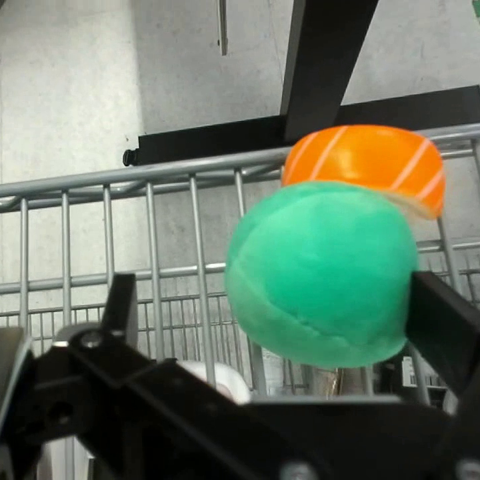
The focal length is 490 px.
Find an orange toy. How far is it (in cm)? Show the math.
Position in the image: (367, 163)
Edge pixels: (293, 146), (445, 181)
Size in the image = sqrt((445 - 293)^2 + (181 - 146)^2) = 156 px
True size: about 5.8 cm
Depth = focal length * true size / size in the image = 490 * 5.8 / 156 = 18.2 cm
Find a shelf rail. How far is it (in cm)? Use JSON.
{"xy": [39, 193], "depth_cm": 22.1}
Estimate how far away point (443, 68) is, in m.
0.96
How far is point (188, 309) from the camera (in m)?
0.84
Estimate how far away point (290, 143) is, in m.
0.85
